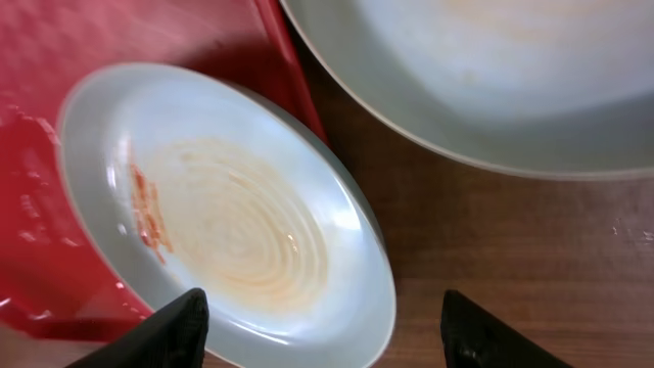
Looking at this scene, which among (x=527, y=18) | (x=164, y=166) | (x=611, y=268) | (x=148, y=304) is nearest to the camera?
(x=527, y=18)

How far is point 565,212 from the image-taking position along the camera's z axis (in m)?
0.132

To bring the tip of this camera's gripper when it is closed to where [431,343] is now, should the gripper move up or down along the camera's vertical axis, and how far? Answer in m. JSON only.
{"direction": "down", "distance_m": 0.058}

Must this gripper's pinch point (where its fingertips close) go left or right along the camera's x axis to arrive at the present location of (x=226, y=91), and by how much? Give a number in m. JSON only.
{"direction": "left", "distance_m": 0.040}

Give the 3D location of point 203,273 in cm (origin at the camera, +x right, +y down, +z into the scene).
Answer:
(-7.6, 5.7, 20.8)

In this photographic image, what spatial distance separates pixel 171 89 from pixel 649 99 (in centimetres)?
17.6

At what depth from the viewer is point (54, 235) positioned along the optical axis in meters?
0.241

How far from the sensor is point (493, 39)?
0.109 m

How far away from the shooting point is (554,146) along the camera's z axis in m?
0.112

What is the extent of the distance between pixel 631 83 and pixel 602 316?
0.107m

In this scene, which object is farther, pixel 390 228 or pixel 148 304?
pixel 148 304

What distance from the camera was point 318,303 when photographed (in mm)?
188

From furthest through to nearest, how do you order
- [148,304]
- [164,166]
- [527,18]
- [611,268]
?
[148,304] → [164,166] → [611,268] → [527,18]

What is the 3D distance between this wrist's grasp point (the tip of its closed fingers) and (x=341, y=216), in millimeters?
61

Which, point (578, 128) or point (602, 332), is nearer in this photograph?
point (578, 128)

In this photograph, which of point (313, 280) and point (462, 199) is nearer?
point (462, 199)

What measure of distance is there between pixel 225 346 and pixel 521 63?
22.0cm

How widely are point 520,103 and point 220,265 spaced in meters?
0.175

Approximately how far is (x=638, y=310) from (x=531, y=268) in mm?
47

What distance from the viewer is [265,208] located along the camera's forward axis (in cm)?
16.8

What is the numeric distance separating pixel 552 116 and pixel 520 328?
11.1 centimetres

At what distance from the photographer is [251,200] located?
169 mm

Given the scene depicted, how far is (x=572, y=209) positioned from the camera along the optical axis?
0.131 meters

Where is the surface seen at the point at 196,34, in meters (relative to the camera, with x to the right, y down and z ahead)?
(-0.053, -0.062, 0.138)

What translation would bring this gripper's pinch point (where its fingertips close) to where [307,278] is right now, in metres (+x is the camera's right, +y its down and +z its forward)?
(-0.009, 0.018, 0.087)

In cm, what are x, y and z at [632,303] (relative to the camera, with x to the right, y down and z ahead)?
(13.4, 5.2, 14.3)

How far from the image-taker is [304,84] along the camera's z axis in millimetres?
134
